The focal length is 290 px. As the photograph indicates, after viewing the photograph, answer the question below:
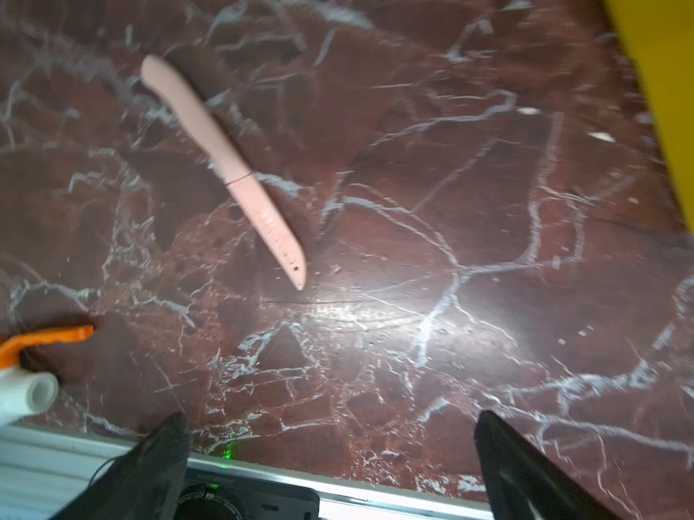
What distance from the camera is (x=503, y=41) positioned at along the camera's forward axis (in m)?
0.182

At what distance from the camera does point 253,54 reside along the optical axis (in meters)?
0.183

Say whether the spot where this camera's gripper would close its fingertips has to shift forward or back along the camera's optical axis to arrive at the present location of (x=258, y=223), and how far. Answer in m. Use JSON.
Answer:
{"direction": "forward", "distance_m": 0.108}

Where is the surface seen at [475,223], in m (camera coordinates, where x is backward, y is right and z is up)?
(-0.210, 0.090, 0.024)

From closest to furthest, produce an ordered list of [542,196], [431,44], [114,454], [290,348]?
[431,44] → [542,196] → [290,348] → [114,454]

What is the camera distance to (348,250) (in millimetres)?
215

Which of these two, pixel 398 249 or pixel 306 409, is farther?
pixel 306 409

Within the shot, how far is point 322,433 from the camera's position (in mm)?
257

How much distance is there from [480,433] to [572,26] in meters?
0.220

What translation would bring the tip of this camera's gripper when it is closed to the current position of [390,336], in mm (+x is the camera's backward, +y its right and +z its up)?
(-138, 39, -7)

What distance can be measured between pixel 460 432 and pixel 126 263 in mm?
303

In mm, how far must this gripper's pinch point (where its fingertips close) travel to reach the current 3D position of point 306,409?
173

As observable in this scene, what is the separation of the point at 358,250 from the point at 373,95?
3.82 inches

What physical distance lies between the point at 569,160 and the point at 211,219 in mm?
248

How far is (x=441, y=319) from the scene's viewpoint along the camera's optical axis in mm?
229

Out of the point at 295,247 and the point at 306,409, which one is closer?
the point at 295,247

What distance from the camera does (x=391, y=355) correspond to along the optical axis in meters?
0.237

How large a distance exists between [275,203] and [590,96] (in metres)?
0.212

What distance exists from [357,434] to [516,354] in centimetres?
14.6

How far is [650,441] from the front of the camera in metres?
0.255

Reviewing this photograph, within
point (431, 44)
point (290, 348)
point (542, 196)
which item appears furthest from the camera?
point (290, 348)

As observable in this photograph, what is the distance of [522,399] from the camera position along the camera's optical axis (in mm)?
246

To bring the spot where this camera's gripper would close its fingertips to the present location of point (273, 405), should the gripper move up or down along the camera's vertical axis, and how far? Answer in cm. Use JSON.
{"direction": "down", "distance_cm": 6.8}

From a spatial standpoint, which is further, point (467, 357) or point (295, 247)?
point (467, 357)

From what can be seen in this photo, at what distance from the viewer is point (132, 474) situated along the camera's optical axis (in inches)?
2.61

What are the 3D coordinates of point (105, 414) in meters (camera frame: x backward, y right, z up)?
(-0.255, -0.221, -0.133)

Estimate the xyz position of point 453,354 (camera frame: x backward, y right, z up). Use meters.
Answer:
(-0.236, 0.084, -0.070)
